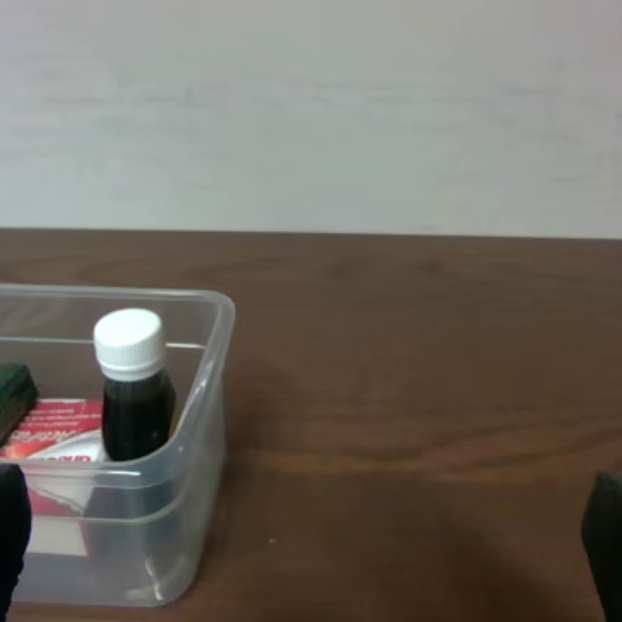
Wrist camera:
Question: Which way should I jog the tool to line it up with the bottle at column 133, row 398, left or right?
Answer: left

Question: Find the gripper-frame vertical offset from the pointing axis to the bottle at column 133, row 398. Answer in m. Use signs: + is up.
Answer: -0.065

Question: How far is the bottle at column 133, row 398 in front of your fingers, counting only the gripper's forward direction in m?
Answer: 0.133

